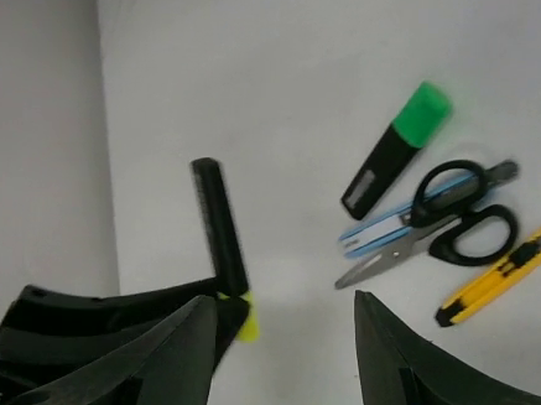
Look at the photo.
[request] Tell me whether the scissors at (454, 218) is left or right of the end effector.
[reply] right
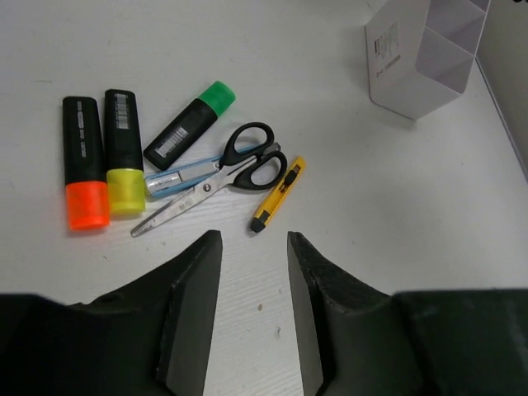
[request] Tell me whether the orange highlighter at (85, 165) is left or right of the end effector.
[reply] left
